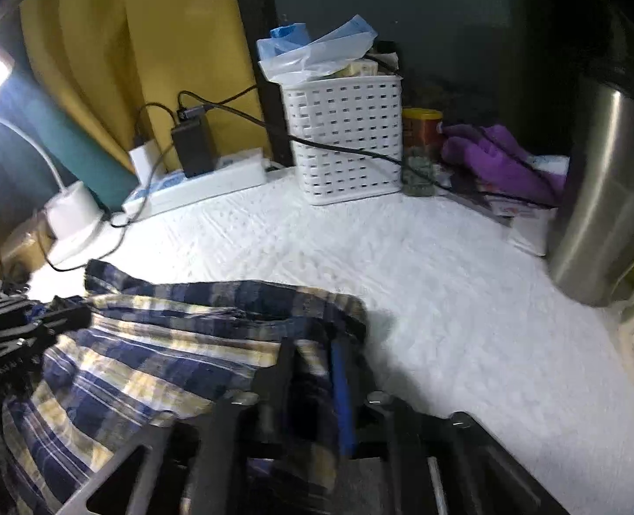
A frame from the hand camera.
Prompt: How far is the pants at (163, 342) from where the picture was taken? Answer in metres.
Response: Approximately 0.130 metres

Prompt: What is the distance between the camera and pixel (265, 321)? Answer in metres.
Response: Approximately 0.126 metres

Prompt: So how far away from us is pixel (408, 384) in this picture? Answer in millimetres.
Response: Approximately 117 millimetres

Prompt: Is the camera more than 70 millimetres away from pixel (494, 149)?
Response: Yes

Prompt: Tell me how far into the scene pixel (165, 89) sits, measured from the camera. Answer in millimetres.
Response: Approximately 237 millimetres

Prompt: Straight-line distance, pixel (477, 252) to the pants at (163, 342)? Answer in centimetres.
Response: Approximately 21.7 centimetres

